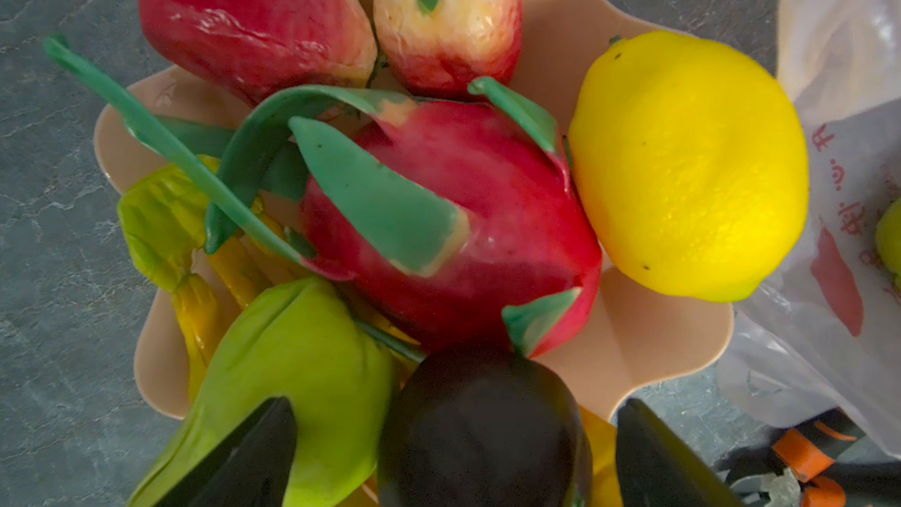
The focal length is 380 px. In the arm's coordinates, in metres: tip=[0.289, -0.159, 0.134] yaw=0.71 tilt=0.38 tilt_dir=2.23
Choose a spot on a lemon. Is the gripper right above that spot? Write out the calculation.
Lemon: at (686, 133)
Going straight down, the gripper lands at: (448, 418)
Error right in the picture ≈ 0.067 m
Error up in the picture ≈ 0.067 m
Picture right, in the arm's axes = (cos(yaw), sin(yaw)) = (cos(0.71), sin(0.71)) = (0.758, 0.652)
Picture up, in the arm's axes = (-sin(yaw), cos(yaw)) = (-0.652, 0.758)
Move = error right · picture right + error up · picture up = 0.067 · (0.758, 0.652) + 0.067 · (-0.652, 0.758) = (0.007, 0.094) m
New position = tip + move = (0.289, -0.159) + (0.007, 0.094) = (0.296, -0.065) m
Length of the move = √(0.007² + 0.094²) = 0.094 m
Lined up (within 0.02 m)? 0.094 ≥ 0.02, so no
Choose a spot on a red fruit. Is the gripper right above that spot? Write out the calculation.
Red fruit: at (262, 23)
Going straight down, the gripper lands at: (448, 418)
Error right in the picture ≈ -0.057 m
Error up in the picture ≈ 0.101 m
Picture right, in the arm's axes = (cos(yaw), sin(yaw)) = (cos(0.71), sin(0.71)) = (0.758, 0.652)
Picture up, in the arm's axes = (-sin(yaw), cos(yaw)) = (-0.652, 0.758)
Move = error right · picture right + error up · picture up = -0.057 · (0.758, 0.652) + 0.101 · (-0.652, 0.758) = (-0.109, 0.039) m
New position = tip + move = (0.289, -0.159) + (-0.109, 0.039) = (0.180, -0.120) m
Length of the move = √((-0.109)² + 0.039²) = 0.116 m
Lined up (within 0.02 m)? 0.116 ≥ 0.02, so no
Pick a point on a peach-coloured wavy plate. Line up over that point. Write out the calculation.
Peach-coloured wavy plate: at (652, 336)
Going straight down, the gripper lands at: (448, 418)
Error right in the picture ≈ 0.092 m
Error up in the picture ≈ -0.011 m (measured in the arm's xy plane; from this camera angle, the point appears above the landing spot)
Picture right, in the arm's axes = (cos(yaw), sin(yaw)) = (cos(0.71), sin(0.71)) = (0.758, 0.652)
Picture up, in the arm's axes = (-sin(yaw), cos(yaw)) = (-0.652, 0.758)
Move = error right · picture right + error up · picture up = 0.092 · (0.758, 0.652) + (-0.011) · (-0.652, 0.758) = (0.077, 0.052) m
New position = tip + move = (0.289, -0.159) + (0.077, 0.052) = (0.366, -0.107) m
Length of the move = √(0.077² + 0.052²) = 0.093 m
Lined up already (within 0.02 m)? 0.093 ≥ 0.02, so no
